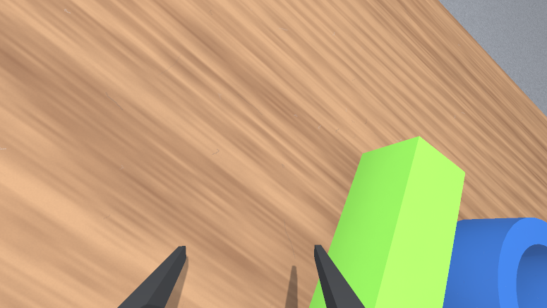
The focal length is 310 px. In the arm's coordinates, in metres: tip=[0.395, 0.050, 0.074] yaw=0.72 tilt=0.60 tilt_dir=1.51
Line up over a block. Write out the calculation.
Block: pixel (398, 227)
Going straight down, the gripper lands at: (227, 247)
Gap right in the image ≈ 0.081 m
Gap up in the image ≈ 0.010 m
Image right, in the arm's axes = (cos(yaw), sin(yaw)) = (cos(0.72), sin(0.72)) = (0.752, 0.659)
Image up, in the arm's axes = (-sin(yaw), cos(yaw)) = (-0.659, 0.752)
Move = gap right × image right + gap up × image up = 0.081 × (0.752, 0.659) + 0.010 × (-0.659, 0.752) = (0.054, 0.061) m
Goal = tip + move = (0.395, 0.050) + (0.054, 0.061) = (0.449, 0.111) m
Distance to move = √(0.054² + 0.061²) = 0.081 m
Lined up already (within 0.02 m)? 0.081 ≥ 0.02, so no
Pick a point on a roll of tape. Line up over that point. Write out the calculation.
Roll of tape: pixel (497, 264)
Going straight down, the gripper lands at: (227, 247)
Gap right in the image ≈ 0.169 m
Gap up in the image ≈ -0.014 m
Image right, in the arm's axes = (cos(yaw), sin(yaw)) = (cos(0.72), sin(0.72)) = (0.752, 0.659)
Image up, in the arm's axes = (-sin(yaw), cos(yaw)) = (-0.659, 0.752)
Move = gap right × image right + gap up × image up = 0.169 × (0.752, 0.659) + (-0.014) × (-0.659, 0.752) = (0.136, 0.101) m
Goal = tip + move = (0.395, 0.050) + (0.136, 0.101) = (0.531, 0.151) m
Distance to move = √(0.136² + 0.101²) = 0.169 m
Lined up already (within 0.02 m)? 0.169 ≥ 0.02, so no
